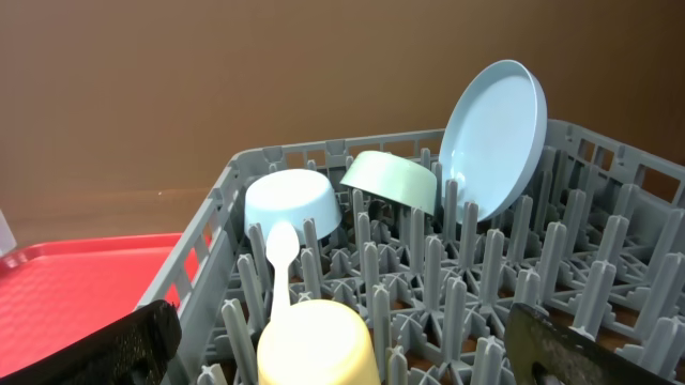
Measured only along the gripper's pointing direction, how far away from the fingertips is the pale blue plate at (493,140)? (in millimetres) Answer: 325 millimetres
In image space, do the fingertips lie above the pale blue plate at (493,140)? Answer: no
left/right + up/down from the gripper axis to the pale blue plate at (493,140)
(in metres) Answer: right by 0.180 metres / down by 0.043 metres
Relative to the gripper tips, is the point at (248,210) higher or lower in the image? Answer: higher
